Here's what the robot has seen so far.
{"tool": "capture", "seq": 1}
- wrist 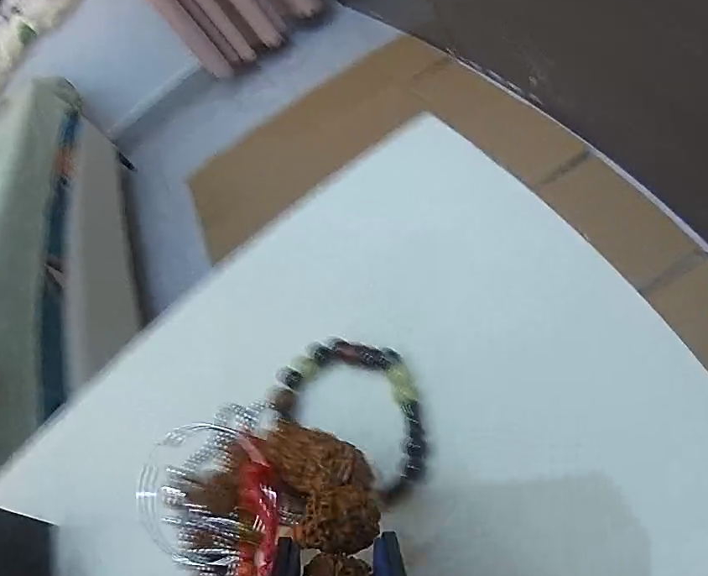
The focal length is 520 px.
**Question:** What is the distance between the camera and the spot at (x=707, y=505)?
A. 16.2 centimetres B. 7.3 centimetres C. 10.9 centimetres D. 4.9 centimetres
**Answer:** C

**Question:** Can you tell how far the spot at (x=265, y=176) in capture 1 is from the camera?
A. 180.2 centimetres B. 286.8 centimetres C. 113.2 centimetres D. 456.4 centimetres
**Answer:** C

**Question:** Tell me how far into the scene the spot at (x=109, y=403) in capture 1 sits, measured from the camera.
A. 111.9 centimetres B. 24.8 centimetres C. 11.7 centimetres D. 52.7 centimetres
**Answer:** B

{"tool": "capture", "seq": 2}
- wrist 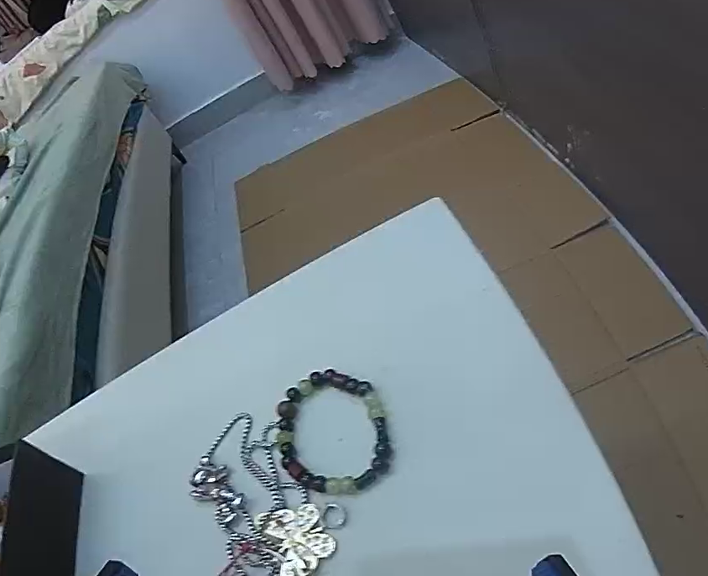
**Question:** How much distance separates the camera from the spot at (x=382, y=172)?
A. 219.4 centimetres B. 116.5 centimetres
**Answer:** B

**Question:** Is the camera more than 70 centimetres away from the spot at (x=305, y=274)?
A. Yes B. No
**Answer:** B

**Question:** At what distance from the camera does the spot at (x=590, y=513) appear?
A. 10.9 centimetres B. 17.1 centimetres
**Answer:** B

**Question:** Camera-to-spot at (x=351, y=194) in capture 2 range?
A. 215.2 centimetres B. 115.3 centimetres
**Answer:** B

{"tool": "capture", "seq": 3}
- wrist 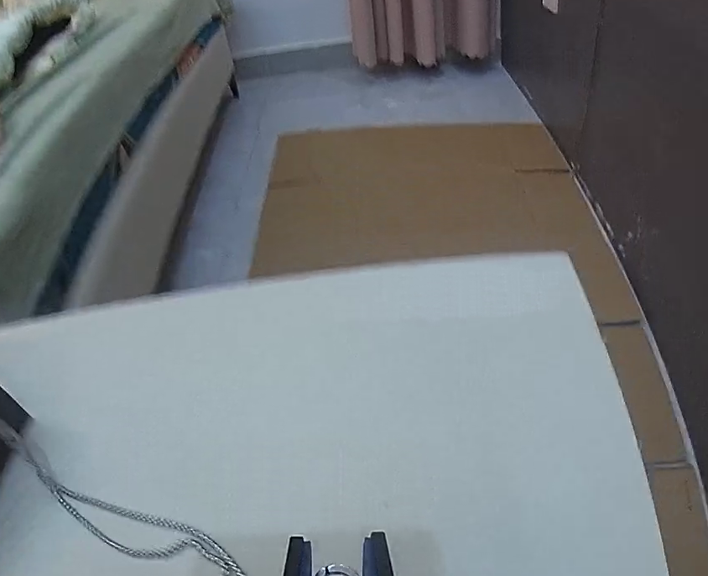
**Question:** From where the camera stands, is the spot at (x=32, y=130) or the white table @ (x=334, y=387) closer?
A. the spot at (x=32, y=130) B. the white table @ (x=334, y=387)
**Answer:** B

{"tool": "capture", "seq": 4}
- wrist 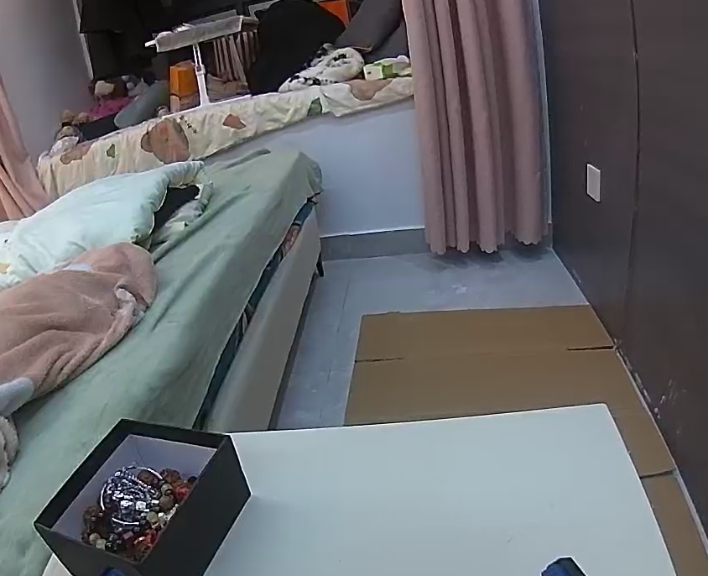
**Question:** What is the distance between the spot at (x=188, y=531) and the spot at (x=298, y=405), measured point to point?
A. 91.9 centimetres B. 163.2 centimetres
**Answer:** A

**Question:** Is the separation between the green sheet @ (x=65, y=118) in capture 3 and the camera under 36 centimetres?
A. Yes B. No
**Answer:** B

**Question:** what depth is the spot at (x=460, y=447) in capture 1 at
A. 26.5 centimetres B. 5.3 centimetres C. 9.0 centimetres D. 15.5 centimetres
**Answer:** D

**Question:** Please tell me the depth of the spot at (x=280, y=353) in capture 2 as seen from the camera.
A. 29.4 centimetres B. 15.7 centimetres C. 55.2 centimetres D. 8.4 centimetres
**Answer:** A

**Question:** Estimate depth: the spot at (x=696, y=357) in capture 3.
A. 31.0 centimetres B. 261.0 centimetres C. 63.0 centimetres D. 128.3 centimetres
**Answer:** C

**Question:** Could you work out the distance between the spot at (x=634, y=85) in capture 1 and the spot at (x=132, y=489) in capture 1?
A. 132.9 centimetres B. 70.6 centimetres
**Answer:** B

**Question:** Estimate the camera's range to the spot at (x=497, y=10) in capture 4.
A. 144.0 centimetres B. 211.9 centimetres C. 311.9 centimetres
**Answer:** A

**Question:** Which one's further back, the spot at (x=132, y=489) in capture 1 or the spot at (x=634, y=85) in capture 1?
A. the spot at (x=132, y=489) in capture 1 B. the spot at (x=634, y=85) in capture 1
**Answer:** B

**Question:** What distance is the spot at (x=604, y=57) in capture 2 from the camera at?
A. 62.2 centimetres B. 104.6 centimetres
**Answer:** A

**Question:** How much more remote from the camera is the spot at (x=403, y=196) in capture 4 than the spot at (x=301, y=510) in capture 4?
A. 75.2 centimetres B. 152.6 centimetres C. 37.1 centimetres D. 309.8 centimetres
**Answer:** B

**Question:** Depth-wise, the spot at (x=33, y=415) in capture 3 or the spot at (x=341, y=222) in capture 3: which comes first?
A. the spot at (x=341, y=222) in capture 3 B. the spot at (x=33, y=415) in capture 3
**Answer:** B

